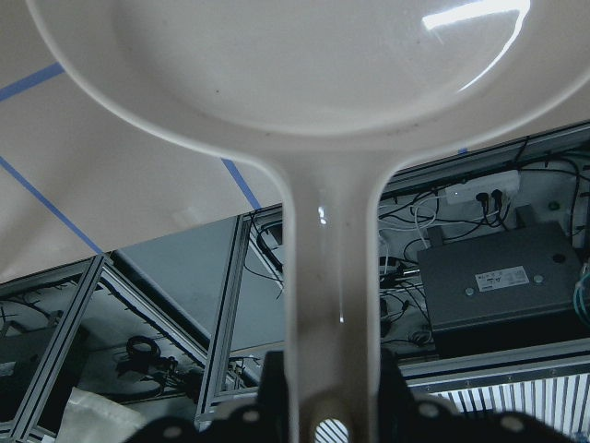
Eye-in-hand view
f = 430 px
### How far does the surface at (x=191, y=217) lie from the point of view of this shot? A rough figure will do. Spell it out.
fifty-two centimetres

### Which one is less deep in the scene, the surface at (x=84, y=123) or the surface at (x=536, y=90)?
the surface at (x=536, y=90)

### Seen from the camera, which is farther off, the surface at (x=371, y=221) or the surface at (x=556, y=125)?
the surface at (x=556, y=125)

### What's the distance from my viewpoint to the surface at (x=370, y=417)? A rough figure will do. Spell it out.
twelve centimetres

### Depth of the surface at (x=372, y=74) from the viewer? A rough figure will do. Spell it out.
nineteen centimetres

